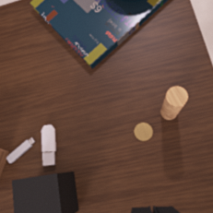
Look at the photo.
1. Figure out the depth difference between the coin at x=143, y=131 and the closer block at x=44, y=199
[inches] Reply in plain English.
The depth of the coin at x=143, y=131 minus the depth of the block at x=44, y=199 comes out to 3.0 in.
2. What distance is the spot at pixel x=51, y=188 from the camera at, in inches? Reply in plain English.
The spot at pixel x=51, y=188 has a depth from the camera of 11.4 in.
3. For this image, determine the depth of the book at x=100, y=9. [inches] Reply in plain English.
The book at x=100, y=9 is at a depth of 15.5 in.
4. Give me the depth of the cylinder at x=173, y=102. [inches] Reply in plain English.
From where the picture was taken, the cylinder at x=173, y=102 is about 11.0 in away.
5. Quick one: the spot at pixel x=67, y=207 or the plug at x=20, y=150, which is farther out from the camera? Reply in plain English.
Of the pair the plug at x=20, y=150 and the spot at pixel x=67, y=207, the one farther out is the plug at x=20, y=150.
